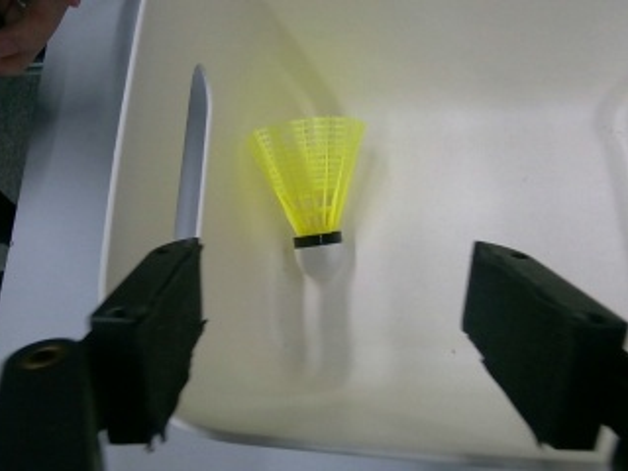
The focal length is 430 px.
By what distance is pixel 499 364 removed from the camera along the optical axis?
0.091 m

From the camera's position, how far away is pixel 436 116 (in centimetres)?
26.7

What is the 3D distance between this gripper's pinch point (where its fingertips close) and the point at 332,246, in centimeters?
11.3

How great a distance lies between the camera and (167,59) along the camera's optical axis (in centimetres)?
13.5

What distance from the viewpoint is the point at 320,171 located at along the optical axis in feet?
0.706

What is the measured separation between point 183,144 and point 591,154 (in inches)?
9.34

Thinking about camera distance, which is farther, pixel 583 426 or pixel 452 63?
pixel 452 63

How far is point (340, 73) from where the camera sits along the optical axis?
0.244m

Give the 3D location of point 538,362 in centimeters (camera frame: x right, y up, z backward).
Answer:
(4.0, -2.3, -7.8)

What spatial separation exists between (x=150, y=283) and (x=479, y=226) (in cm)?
21.4

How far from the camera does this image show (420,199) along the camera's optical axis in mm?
256

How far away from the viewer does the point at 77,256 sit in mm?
260

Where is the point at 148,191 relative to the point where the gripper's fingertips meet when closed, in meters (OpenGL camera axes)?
(-0.050, 0.019, -0.006)

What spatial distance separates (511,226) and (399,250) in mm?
64

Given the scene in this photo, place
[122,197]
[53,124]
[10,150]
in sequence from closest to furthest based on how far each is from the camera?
[122,197]
[53,124]
[10,150]

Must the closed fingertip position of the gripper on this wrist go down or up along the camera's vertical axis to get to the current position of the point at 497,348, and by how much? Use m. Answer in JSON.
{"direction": "down", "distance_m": 0.017}

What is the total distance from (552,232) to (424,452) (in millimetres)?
199

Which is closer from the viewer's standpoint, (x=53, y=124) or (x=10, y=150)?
(x=53, y=124)

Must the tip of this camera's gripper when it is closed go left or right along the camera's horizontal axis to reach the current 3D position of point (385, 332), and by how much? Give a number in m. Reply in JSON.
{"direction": "right", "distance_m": 0.036}

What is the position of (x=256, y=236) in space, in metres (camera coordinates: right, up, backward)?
(-0.029, 0.000, -0.212)

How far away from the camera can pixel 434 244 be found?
0.248 m

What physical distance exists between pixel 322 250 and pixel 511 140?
137mm

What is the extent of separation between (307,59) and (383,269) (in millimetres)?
124

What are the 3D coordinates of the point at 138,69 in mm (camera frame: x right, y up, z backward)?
(-50, 47, -118)

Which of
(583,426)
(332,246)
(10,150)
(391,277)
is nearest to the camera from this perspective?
(583,426)

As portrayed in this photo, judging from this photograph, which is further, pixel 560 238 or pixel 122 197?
pixel 560 238

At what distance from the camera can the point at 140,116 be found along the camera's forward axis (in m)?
0.118
